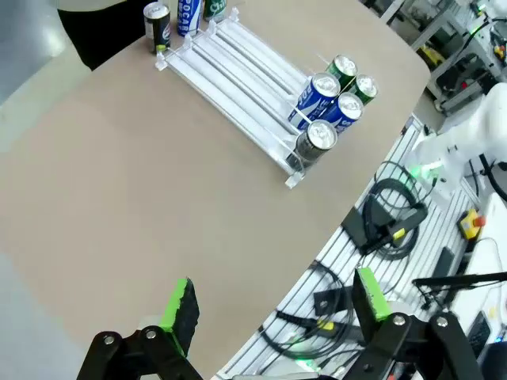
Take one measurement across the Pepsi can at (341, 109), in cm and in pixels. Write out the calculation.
Real size ≈ 4.9 cm
Edges: (333, 101), (354, 122)
Size in pixels = sqrt((354 - 333)^2 + (122 - 101)^2) = 30 px
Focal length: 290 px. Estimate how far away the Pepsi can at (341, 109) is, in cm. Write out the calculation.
Distance = focal length * real size / size in pixels = 290 * 4.9 / 30 = 47.4 cm
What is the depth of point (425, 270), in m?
0.753
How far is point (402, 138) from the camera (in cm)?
85.1
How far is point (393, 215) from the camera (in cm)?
76.4
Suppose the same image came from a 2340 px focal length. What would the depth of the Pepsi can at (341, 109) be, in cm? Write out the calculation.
Distance = focal length * real size / size in pixels = 2340 * 4.9 / 30 = 382.2 cm
